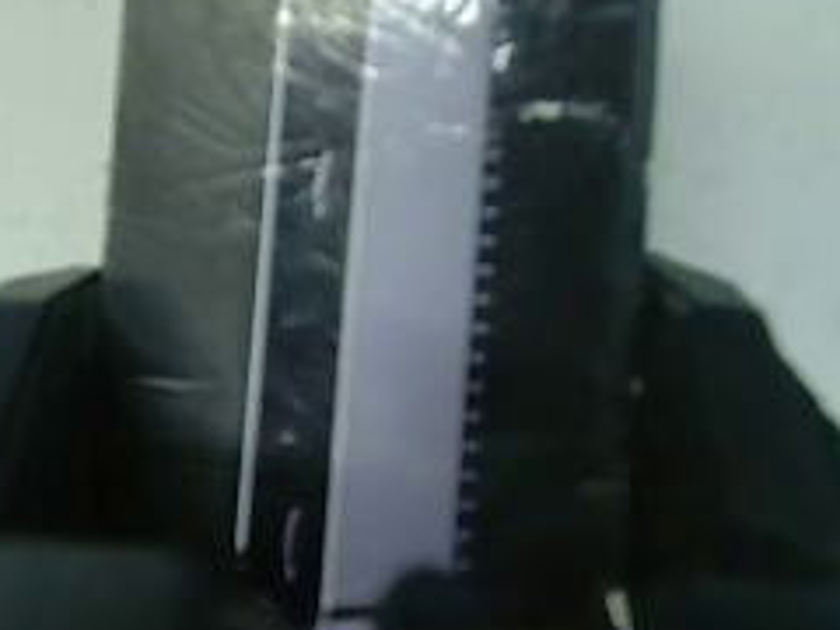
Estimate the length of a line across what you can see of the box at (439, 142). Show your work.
Real span: about 5.0 cm
Endpoints: (118, 122), (645, 156)
Span in the image = sqrt((645 - 118)^2 + (156 - 122)^2) = 528 px
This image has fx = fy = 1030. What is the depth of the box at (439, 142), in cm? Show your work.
Depth = focal length * real span / span in the image = 1030 * 5.0 / 528 = 9.8 cm
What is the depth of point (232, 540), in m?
0.095
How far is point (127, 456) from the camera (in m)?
0.098
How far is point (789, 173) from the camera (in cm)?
15.0
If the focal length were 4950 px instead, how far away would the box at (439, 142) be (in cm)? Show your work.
Depth = focal length * real span / span in the image = 4950 * 5.0 / 528 = 46.9 cm
